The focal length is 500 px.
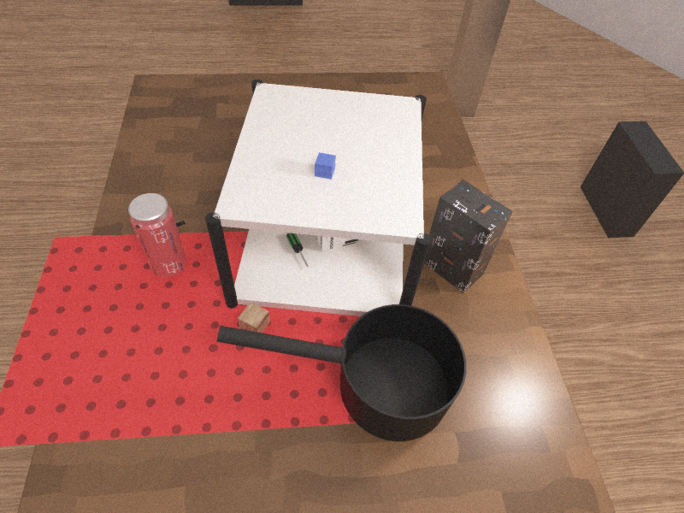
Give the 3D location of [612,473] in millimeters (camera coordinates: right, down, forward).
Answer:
(709, 568, 1314)

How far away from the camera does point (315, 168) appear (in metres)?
0.709

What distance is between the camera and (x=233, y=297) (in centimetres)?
80.4

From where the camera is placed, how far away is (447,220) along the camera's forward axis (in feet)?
2.595

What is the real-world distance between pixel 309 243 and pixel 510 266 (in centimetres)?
36.7

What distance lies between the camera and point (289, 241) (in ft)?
2.895

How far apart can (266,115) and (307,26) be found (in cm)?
209.2

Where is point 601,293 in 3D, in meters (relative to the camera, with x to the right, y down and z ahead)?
(0.864, 0.124, 1.670)

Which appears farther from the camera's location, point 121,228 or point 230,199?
point 121,228

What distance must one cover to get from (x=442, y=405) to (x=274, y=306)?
305mm

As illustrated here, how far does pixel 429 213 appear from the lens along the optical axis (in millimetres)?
979

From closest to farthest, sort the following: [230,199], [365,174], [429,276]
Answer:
[230,199] < [365,174] < [429,276]

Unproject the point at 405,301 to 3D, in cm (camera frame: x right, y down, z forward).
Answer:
(9.7, 6.8, 76.4)

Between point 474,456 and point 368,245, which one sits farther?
point 368,245

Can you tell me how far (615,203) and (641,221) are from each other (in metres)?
0.108

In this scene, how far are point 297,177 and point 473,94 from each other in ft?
5.416

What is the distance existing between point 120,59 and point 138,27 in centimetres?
29.5

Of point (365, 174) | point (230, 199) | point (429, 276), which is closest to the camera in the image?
point (230, 199)

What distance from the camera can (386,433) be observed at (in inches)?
26.94

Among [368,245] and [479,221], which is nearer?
[479,221]

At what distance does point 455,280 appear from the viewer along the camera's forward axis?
0.861 m

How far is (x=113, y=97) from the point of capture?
2.183 meters

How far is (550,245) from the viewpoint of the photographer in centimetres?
178.8
